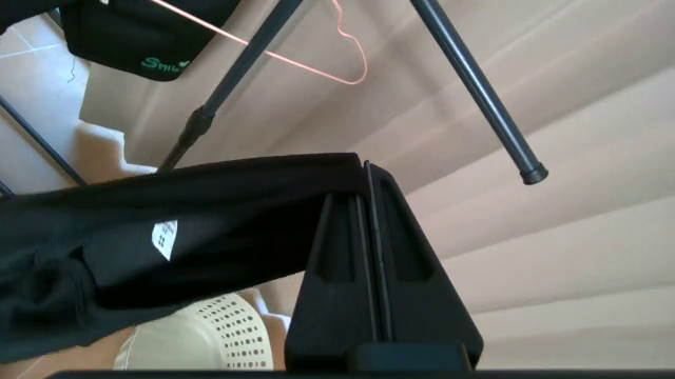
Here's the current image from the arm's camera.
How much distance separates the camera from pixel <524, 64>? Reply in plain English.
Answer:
Roughly 54.0 cm from the viewpoint.
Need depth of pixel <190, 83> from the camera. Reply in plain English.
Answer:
Close to 89.9 cm.
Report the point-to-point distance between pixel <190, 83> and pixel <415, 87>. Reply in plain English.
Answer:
Roughly 60.3 cm in a straight line.
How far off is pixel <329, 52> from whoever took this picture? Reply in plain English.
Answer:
About 66.9 cm.
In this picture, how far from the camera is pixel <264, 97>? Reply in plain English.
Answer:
About 81.0 cm.
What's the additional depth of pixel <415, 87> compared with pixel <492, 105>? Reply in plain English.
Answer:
Estimated 29.6 cm.
